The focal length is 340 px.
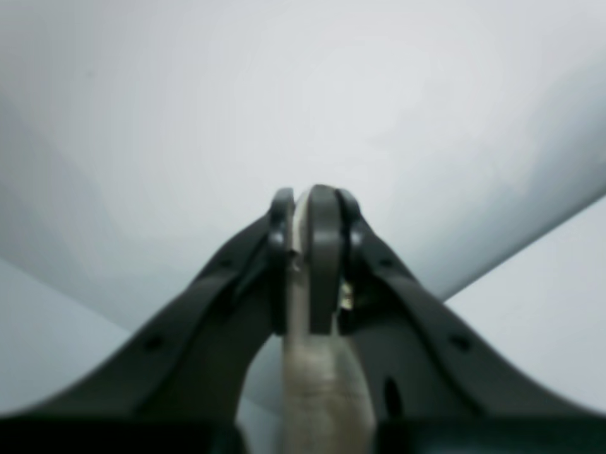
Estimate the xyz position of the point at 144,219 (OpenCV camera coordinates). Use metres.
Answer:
(-0.285, -0.014, 0.623)

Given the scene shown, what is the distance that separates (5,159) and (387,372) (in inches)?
28.54

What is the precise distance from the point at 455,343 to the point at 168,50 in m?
0.55

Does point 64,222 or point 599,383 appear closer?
point 599,383

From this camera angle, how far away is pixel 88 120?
53.9 cm

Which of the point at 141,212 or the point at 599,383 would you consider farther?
the point at 141,212

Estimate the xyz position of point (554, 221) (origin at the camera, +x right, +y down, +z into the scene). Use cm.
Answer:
(41.7, -1.0, 55.5)

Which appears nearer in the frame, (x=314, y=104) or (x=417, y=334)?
(x=417, y=334)

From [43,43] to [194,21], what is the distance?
216mm

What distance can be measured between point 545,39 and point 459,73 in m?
0.12

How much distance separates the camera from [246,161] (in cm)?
56.2

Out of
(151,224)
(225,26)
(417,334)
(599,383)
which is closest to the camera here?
(417,334)

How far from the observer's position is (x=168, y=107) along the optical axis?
0.53 m

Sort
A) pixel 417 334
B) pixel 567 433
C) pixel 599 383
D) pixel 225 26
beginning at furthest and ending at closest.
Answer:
pixel 225 26 > pixel 599 383 > pixel 417 334 > pixel 567 433

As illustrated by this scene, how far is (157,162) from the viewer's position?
56.9cm

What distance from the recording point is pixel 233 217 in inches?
24.15

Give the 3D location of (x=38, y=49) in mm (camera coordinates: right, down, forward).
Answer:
(-372, -250, 488)

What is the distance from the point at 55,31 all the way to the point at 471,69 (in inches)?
23.02

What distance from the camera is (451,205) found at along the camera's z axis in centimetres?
57.5

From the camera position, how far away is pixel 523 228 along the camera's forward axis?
0.57 metres

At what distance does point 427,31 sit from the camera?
0.47m

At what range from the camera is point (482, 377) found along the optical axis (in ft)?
0.18

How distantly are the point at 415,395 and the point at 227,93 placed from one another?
52.2cm
